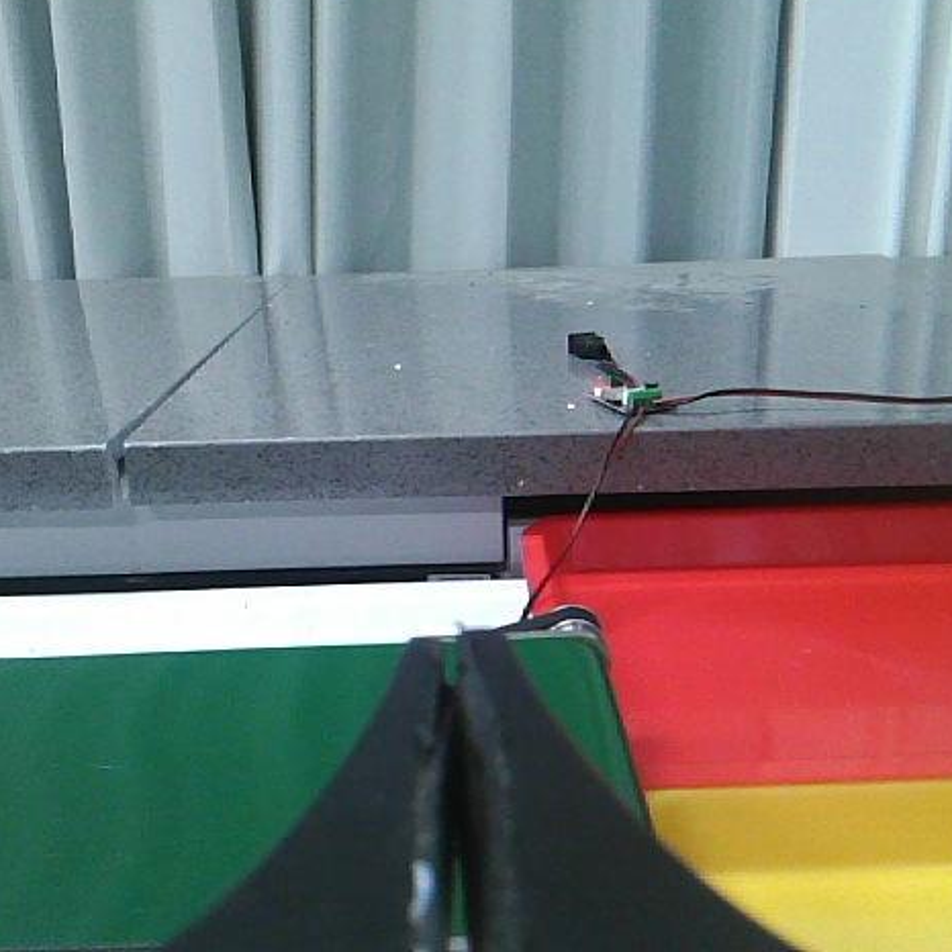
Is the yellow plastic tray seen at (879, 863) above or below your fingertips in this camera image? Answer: below
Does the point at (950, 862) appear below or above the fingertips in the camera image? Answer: below
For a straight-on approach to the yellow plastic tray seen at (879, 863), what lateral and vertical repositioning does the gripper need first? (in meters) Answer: right 0.154 meters, down 0.204 meters
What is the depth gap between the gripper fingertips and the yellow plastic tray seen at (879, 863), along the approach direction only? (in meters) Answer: roughly 0.195 meters
